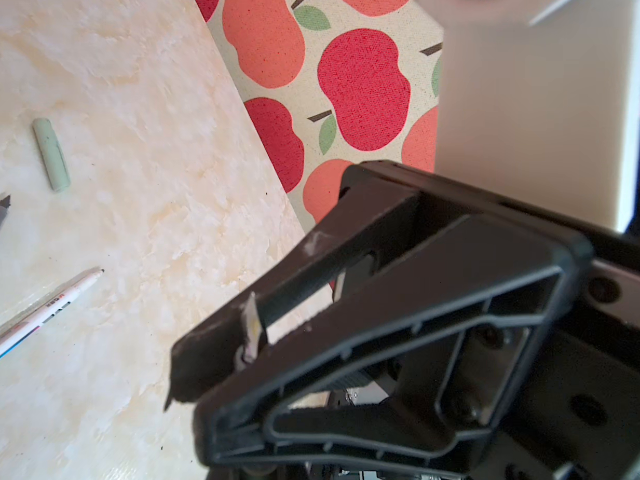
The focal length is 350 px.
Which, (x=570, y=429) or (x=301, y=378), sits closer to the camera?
(x=301, y=378)

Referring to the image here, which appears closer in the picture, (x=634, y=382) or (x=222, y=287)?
(x=634, y=382)

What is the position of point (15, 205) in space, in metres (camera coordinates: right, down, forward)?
(-0.227, -0.025, 0.224)

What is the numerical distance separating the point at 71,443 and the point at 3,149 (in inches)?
8.26

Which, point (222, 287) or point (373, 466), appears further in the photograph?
point (222, 287)

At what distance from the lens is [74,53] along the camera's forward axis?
0.311 m

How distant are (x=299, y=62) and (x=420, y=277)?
634 millimetres

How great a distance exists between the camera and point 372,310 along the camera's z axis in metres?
0.075

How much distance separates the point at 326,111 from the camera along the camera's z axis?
2.150ft

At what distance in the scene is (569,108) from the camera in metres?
0.093

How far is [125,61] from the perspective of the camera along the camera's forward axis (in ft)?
1.226

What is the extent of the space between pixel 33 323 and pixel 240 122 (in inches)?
17.37

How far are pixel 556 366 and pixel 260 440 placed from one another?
0.076m

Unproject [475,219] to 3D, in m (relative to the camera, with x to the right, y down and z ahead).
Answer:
(0.036, -0.004, 0.091)

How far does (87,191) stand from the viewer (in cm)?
28.2

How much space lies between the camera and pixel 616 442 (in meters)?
0.094

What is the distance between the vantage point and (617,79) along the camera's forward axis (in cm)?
8.6
